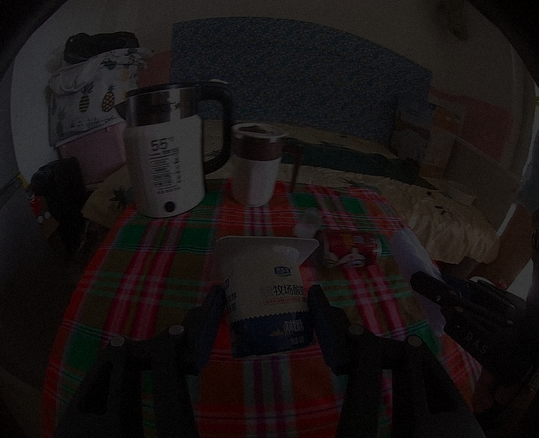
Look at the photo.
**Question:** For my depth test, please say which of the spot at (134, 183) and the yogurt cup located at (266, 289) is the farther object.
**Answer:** the spot at (134, 183)

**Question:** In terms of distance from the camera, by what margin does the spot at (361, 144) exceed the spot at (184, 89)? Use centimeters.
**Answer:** 100.6 cm

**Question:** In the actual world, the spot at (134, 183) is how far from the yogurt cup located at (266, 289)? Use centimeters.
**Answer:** 30.9 cm

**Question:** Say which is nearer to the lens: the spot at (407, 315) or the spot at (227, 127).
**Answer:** the spot at (407, 315)

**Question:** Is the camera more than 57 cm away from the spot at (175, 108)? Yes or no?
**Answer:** no

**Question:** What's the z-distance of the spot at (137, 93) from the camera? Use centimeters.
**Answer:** 20.0 cm

